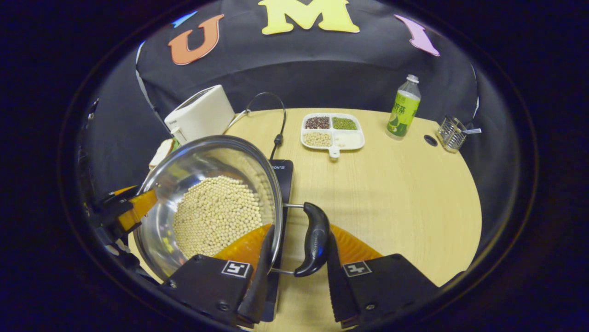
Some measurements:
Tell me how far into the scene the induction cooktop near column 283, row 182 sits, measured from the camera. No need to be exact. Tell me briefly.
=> Close to 23 centimeters.
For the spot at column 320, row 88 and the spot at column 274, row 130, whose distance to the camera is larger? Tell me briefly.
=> Looks like the spot at column 320, row 88.
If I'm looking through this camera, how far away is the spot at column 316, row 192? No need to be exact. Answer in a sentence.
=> It's roughly 27 centimeters from the lens.
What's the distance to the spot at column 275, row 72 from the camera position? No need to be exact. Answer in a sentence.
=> It's about 43 centimeters away.
